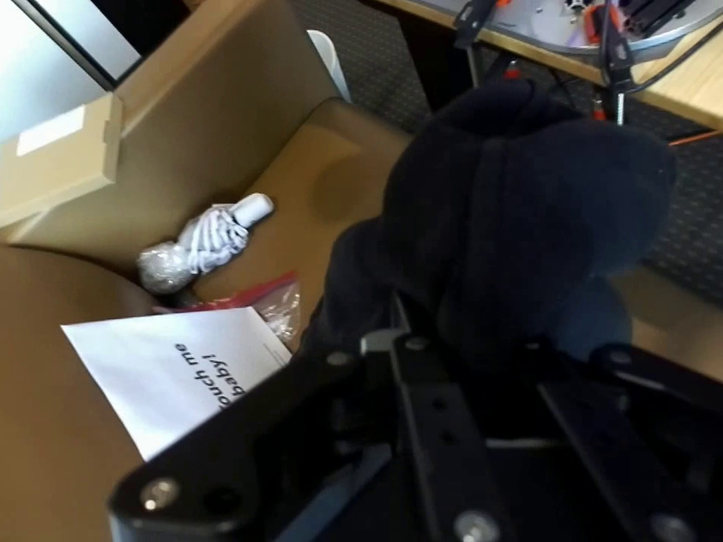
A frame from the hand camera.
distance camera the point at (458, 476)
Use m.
0.079 meters.
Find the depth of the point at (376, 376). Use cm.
12.4 centimeters.
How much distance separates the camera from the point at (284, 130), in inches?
41.1 inches.
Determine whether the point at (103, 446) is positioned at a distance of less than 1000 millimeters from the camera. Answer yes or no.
Yes.
